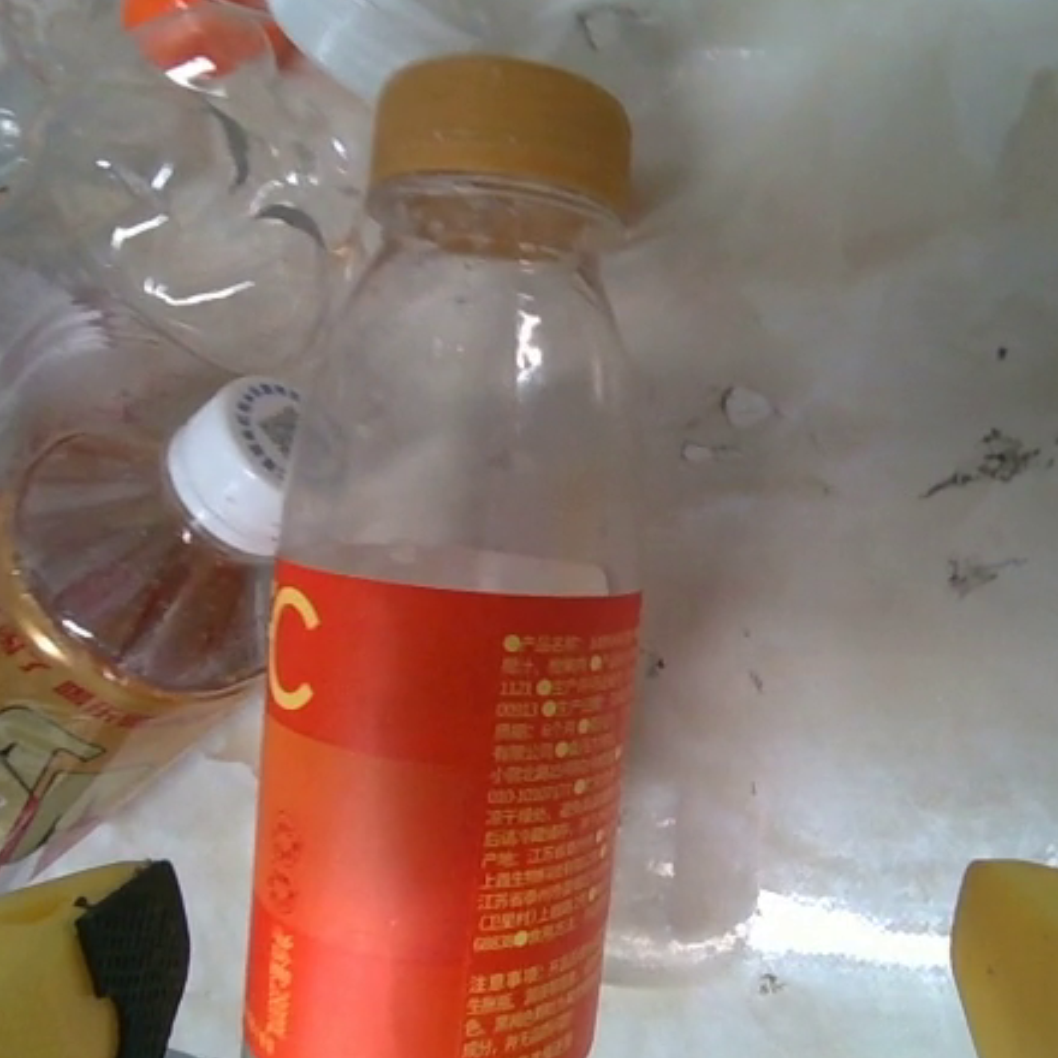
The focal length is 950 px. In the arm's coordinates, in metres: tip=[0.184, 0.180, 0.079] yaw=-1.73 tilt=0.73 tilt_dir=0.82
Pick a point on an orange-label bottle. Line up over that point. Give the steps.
Orange-label bottle: at (455, 809)
Where the gripper would land: (830, 749)
Gap right in the image ~ -0.031 m
Gap up in the image ~ -0.002 m
Image right, in the arm's axes = (cos(yaw), sin(yaw)) = (cos(-1.73), sin(-1.73)) = (-0.159, -0.987)
Image up, in the arm's axes = (-sin(yaw), cos(yaw)) = (0.987, -0.159)
Move = gap right * image right + gap up * image up = -0.031 * (-0.159, -0.987) + (-0.002) * (0.987, -0.159) = (0.003, 0.031) m
Target = tip + move = (0.184, 0.180) + (0.003, 0.031) = (0.187, 0.211) m
Distance to move = sqrt(0.003**2 + 0.031**2) = 0.031 m
Lined up already (within 0.02 m)? 0.031 >= 0.02, so no
